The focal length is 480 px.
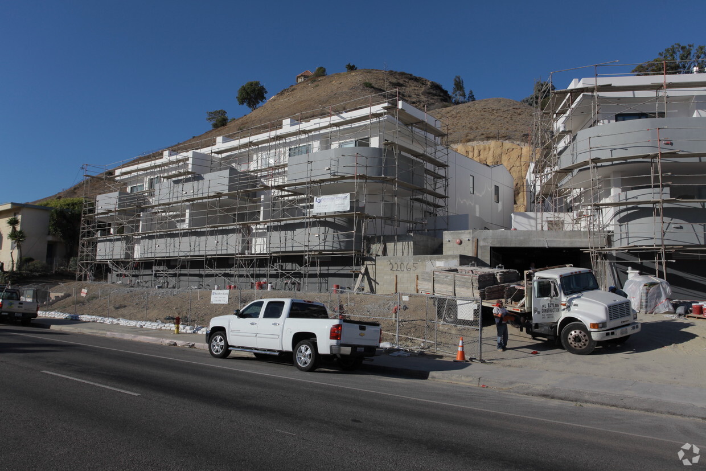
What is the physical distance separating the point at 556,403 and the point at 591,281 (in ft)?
21.0

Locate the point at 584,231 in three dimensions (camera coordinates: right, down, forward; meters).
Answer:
(11.24, -0.19, 23.33)

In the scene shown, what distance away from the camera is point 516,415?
8.23 metres

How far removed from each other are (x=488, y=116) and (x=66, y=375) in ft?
211

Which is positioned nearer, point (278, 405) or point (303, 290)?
point (278, 405)

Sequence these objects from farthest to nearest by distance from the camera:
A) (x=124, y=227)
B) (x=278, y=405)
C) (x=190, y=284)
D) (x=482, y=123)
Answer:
(x=482, y=123)
(x=124, y=227)
(x=190, y=284)
(x=278, y=405)

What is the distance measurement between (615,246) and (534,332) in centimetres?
1033

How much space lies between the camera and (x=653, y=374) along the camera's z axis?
12039 mm

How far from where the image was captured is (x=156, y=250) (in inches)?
1529

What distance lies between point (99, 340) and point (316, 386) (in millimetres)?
12017

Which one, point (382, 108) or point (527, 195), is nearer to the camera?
point (382, 108)

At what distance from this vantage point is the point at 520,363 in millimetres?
13484

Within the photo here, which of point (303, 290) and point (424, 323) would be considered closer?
point (424, 323)

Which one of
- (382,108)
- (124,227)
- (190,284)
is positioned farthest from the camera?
(124,227)

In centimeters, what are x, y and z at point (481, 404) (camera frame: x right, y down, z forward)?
(244, 319, 908)

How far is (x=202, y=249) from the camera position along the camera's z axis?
35219mm

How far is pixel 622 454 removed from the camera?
614cm

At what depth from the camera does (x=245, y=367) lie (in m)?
12.5

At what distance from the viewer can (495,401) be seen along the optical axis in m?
9.43

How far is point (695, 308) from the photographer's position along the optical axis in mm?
17500

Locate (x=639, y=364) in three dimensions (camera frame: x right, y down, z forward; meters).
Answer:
(7.62, 3.43, 12.76)

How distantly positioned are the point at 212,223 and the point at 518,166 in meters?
32.2

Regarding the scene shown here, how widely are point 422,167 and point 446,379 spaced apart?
2017 cm
